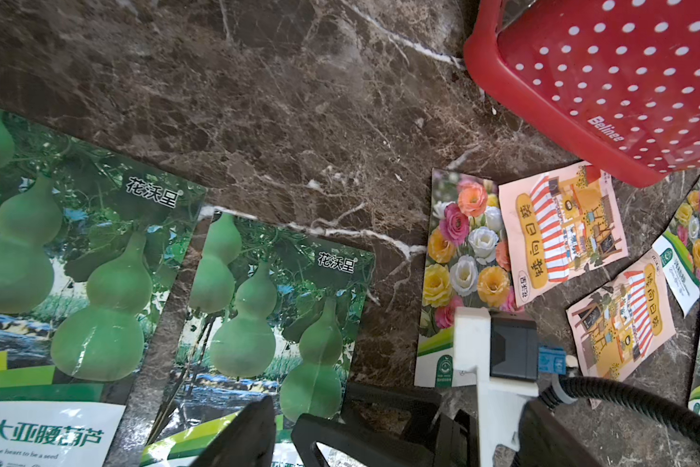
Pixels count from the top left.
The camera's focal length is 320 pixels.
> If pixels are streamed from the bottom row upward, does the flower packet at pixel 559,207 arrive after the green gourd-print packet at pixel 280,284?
Yes.
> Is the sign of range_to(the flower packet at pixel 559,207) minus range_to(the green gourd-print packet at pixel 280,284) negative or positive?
Positive.
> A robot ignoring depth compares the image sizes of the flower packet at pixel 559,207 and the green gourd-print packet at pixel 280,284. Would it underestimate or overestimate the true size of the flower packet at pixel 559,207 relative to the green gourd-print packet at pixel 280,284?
Underestimate.
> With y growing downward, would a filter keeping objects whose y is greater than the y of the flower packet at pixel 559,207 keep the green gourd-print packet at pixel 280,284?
Yes.
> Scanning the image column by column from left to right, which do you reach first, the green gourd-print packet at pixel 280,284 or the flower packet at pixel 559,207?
The green gourd-print packet.
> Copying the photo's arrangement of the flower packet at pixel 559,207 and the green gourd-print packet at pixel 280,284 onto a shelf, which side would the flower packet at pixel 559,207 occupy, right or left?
Right.
